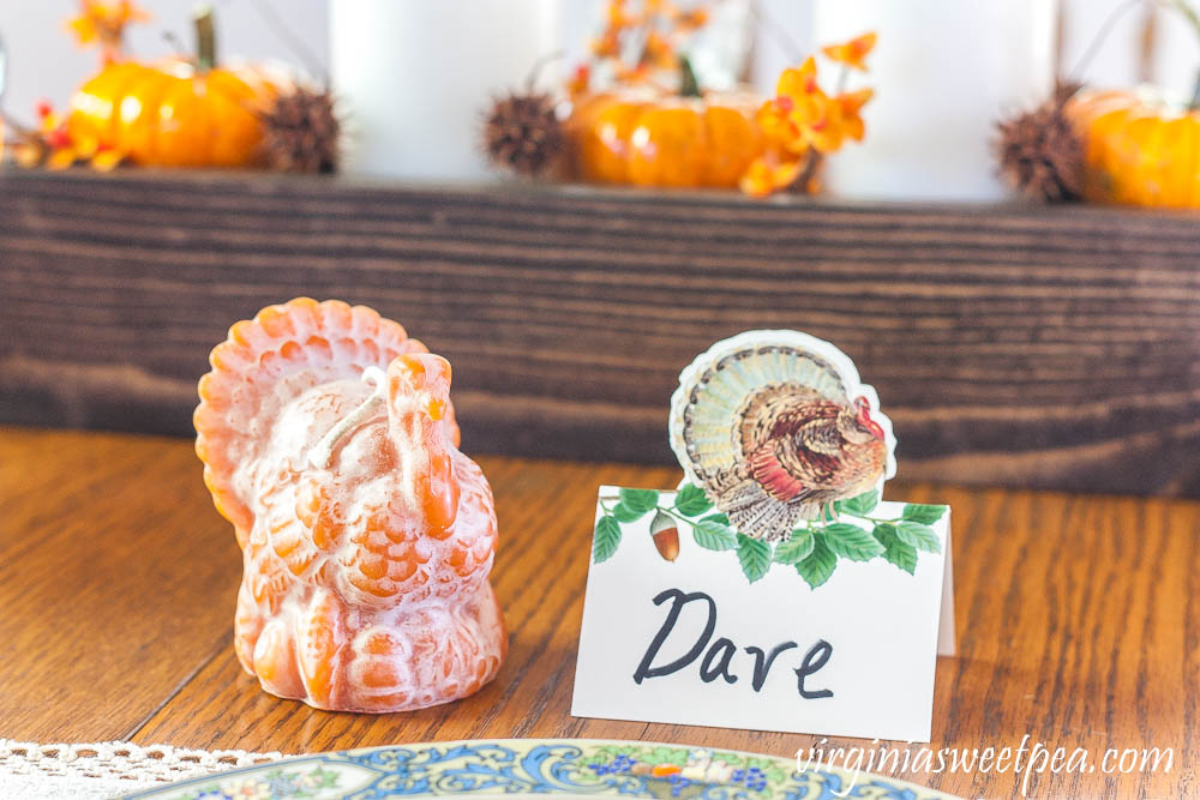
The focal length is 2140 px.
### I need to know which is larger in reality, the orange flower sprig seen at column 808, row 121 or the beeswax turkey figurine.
the beeswax turkey figurine

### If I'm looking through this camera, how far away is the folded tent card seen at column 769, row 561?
about 512 mm

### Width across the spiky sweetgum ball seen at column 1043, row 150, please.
about 37 mm

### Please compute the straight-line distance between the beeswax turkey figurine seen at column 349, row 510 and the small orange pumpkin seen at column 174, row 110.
about 299 mm

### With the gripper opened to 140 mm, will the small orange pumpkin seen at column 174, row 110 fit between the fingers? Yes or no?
yes

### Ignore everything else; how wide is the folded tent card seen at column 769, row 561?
about 86 mm

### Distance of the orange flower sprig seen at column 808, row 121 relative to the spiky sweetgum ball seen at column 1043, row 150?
about 76 mm

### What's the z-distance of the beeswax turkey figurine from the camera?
about 489 mm

